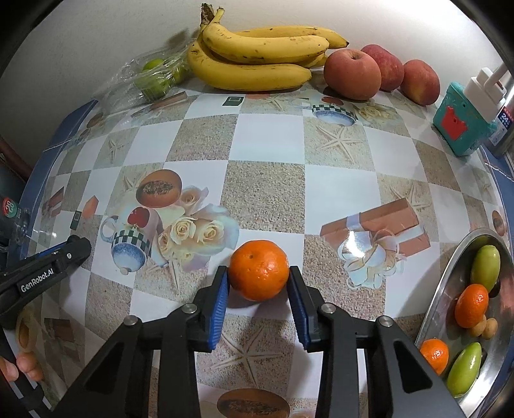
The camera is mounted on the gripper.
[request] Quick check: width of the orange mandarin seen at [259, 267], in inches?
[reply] 1.4 inches
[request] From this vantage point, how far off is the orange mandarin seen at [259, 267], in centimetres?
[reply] 10.3 centimetres
